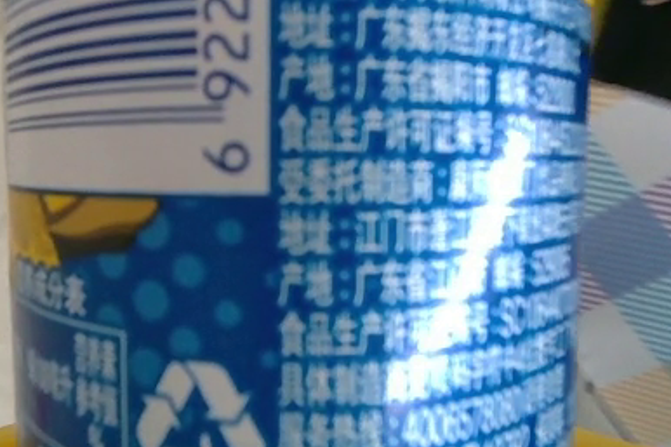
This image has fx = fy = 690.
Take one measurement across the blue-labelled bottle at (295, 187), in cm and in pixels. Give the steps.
Physical size: about 5.2 cm
Opposite edges: (11, 187), (579, 187)
Apparent size = 579 - 11 = 568 px
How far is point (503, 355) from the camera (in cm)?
5.4
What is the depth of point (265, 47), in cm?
5.0
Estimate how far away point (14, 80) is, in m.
0.06
